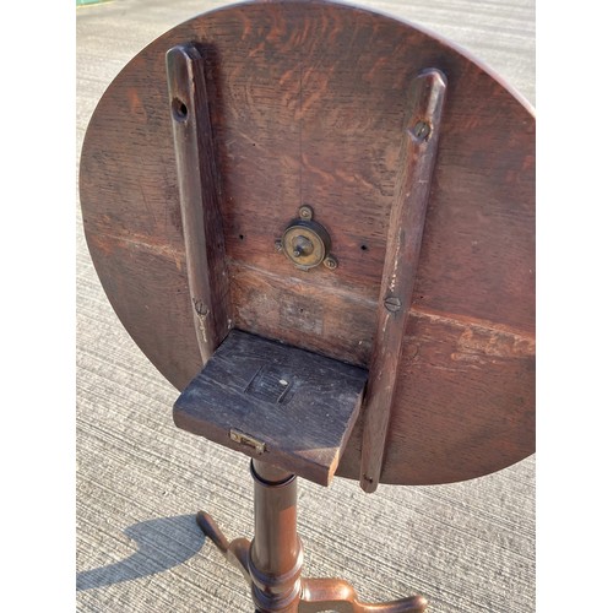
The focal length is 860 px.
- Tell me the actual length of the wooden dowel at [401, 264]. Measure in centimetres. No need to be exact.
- Around 40 cm.
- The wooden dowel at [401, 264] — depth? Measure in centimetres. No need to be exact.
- Around 81 cm.
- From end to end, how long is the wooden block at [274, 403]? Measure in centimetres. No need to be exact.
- Around 18 cm.
